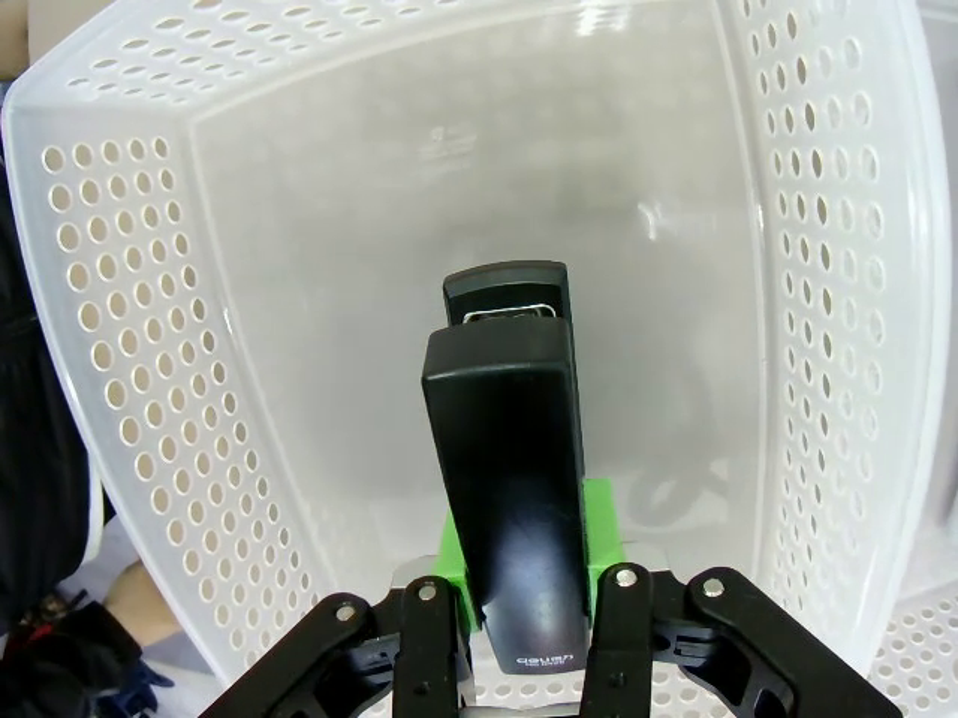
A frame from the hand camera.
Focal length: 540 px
### narrower than 4 centimetres, the black stapler? True or false?
true

